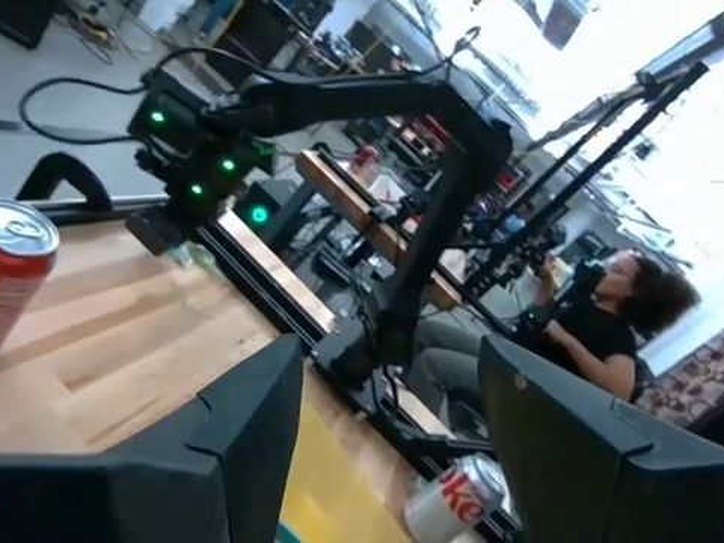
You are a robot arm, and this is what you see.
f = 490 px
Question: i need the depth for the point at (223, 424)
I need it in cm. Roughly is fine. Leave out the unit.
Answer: 6

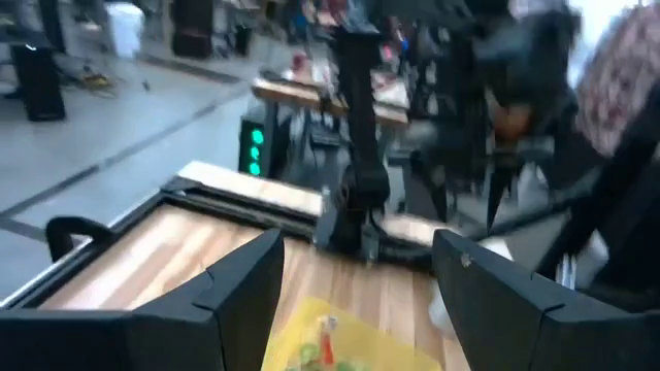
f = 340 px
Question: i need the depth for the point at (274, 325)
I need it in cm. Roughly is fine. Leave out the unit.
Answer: 47

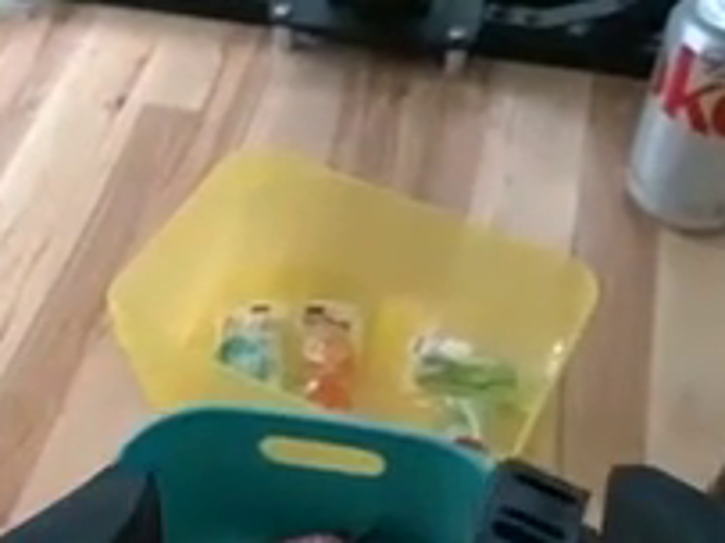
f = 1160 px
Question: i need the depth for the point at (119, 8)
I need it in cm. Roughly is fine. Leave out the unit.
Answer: 75

